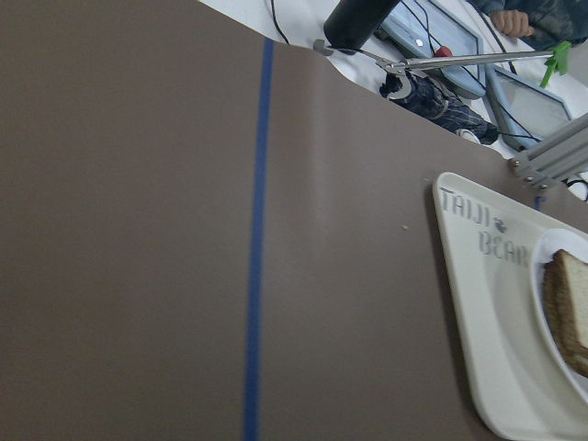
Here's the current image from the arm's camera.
### what is distance of point [117, 212] to the camera
Report lengths in cm. Leave out the unit.
29.1

### How much more distant from the viewpoint is point [229, 94] than point [172, 251] (cm)? Leave out the unit.
8.9

### What's the depth of point [143, 274] in this frame (cm)? Leave out the unit.
28.1

### Along the viewing direction, how far away is point [533, 366] (cm)? Leave out the unit.
39.4

### Find the real distance, not the image one, between point [229, 94] and point [143, 274]. Report lengths in cm. Leave out the unit.
18.7

### Point [533, 366] and point [39, 295]: distance (cm)? Leave out the unit.
40.8

### Can you tell how far point [158, 270] is from the camera (cm)? Leave out the unit.
28.6

